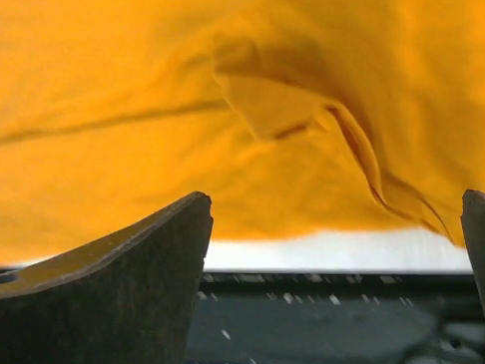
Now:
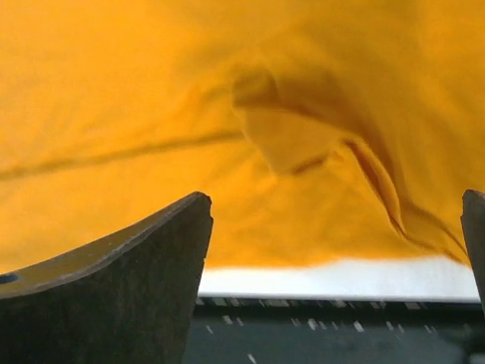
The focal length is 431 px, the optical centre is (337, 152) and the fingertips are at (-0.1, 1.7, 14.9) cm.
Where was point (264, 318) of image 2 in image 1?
[240, 293]
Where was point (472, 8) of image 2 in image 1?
out of view
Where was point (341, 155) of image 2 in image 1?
[323, 125]
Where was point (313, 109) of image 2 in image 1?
[296, 77]
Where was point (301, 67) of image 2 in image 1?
[285, 35]
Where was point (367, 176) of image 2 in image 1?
[349, 145]
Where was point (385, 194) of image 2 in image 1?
[366, 164]
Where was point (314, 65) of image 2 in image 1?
[298, 33]
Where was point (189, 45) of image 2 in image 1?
[168, 11]
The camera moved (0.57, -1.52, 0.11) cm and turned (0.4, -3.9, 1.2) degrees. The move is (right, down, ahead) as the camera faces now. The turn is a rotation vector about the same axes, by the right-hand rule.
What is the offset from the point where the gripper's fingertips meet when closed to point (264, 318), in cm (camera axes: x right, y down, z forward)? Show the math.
Match in image 1: (240, 293)
Lens distortion: small
Corrected for the turn = (240, 293) rotated by (-0.4, 3.9, -1.2) degrees = (273, 296)
Disparity in y = 296 - 318 = -22 px
Pixels from centre = 296 - 152 = 144 px
Depth = (focal length * move down - pixels from centre * move ahead) / disparity = (431 * (-1.52) - 144 * 0.11) / (-22) = (-655.12 - 15.84) / (-22) = -670.96 / (-22) = 30.5 cm
Right of the camera = (x - centre x) * depth / focal length = (264 - 337) * 30.5 / 431 = -5.2 cm
Down from the camera = (y - centre y) * depth / focal length = (318 - 152) * 30.5 / 431 = 11.7 cm
From the fingertips = (right, down, depth) - fingertips = (-5.2, 11.7, 30.5) - (-0.1, 1.7, 14.9) = (-5.1, 10.0, 15.6) cm
Between the fingers? no
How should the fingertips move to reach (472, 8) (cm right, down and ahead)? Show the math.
Match in image 1: out of view, so can't triangulate
Depth ≈ 21.1 cm
Right of the camera = (x - centre x) * depth / focal length = (472 - 337) * 21.1 / 431 = 6.6 cm
Down from the camera = (y - centre y) * depth / focal length = (8 - 152) * 21.1 / 431 = -7.0 cm
From the fingertips = (right, down, depth) - fingertips = (6.6, -7.0, 21.1) - (-0.1, 1.7, 14.9) = (6.7, -8.7, 6.2) cm
Between the fingers? no
